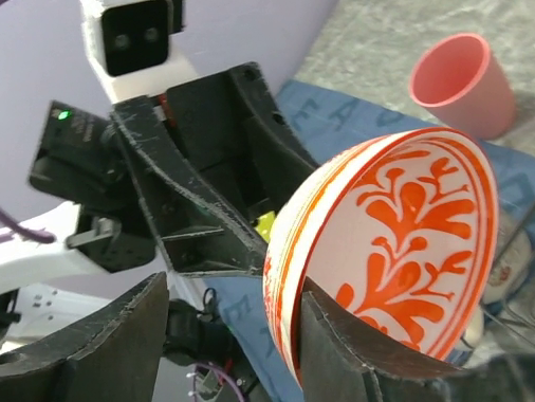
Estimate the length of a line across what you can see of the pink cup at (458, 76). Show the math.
Actual size ≈ 11.6 cm
Opposite edges: (425, 53), (514, 116)
Apparent size = √((514 − 425)² + (116 − 53)²) = 109 px
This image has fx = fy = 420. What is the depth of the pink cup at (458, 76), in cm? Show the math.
Distance from the camera = focal length × actual size / apparent size = 420 × 11.6 / 109 = 44.7 cm
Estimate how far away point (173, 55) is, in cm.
25.3
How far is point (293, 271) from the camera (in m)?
0.127
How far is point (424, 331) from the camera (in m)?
0.204
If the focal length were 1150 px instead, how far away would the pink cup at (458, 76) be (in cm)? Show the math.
Distance from the camera = focal length × actual size / apparent size = 1150 × 11.6 / 109 = 122.4 cm
